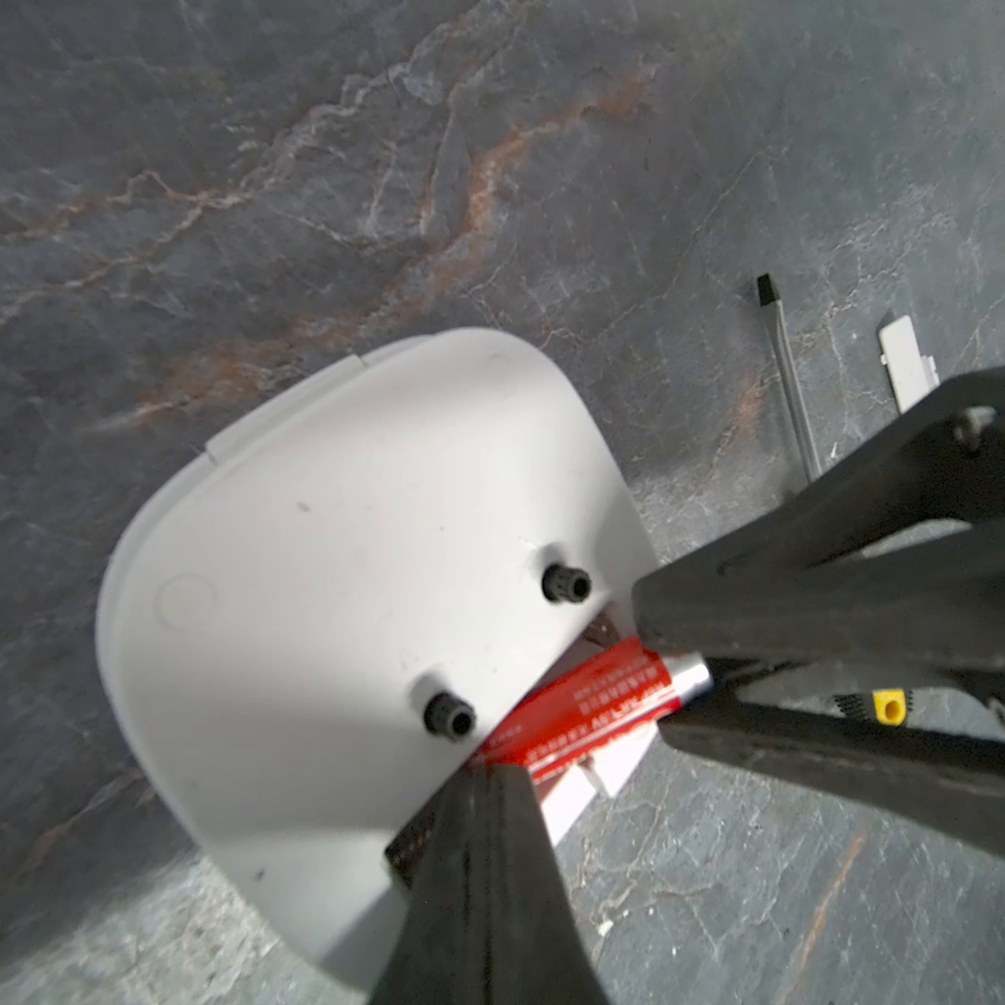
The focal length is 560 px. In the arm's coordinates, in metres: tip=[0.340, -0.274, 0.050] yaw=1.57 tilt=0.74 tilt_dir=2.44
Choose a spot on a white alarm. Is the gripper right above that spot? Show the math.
White alarm: pixel (332, 567)
Going straight down, the gripper lands at: (397, 737)
Gap right in the picture: about -0.023 m
Gap up in the picture: about 0.038 m
Picture right, in the arm's axes = (cos(yaw), sin(yaw)) = (cos(1.57), sin(1.57)) = (0.001, 1.000)
Picture up, in the arm's axes = (-sin(yaw), cos(yaw)) = (-1.000, 0.001)
Move = gap right * picture right + gap up * picture up = -0.023 * (0.001, 1.000) + 0.038 * (-1.000, 0.001) = (-0.038, -0.023) m
Target = tip + move = (0.340, -0.274) + (-0.038, -0.023) = (0.302, -0.297) m
Length of the move = sqrt((-0.038)^2 + (-0.023)^2) = 0.044 m
Lined up (within 0.02 m)? 0.044 >= 0.02, so no
